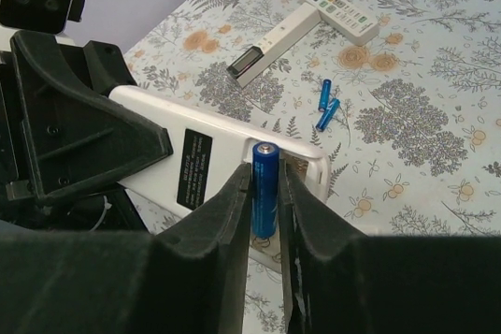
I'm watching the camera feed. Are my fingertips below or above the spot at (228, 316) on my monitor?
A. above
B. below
A
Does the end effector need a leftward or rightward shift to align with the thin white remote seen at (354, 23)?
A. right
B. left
A
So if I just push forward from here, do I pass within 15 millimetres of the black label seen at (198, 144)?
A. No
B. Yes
A
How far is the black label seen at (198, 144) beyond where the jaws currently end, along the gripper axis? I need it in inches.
0.7 inches
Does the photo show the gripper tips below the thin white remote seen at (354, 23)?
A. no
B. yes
B
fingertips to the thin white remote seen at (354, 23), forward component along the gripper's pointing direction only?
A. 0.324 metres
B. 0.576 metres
A
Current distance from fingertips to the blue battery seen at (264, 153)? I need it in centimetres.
1.5 centimetres
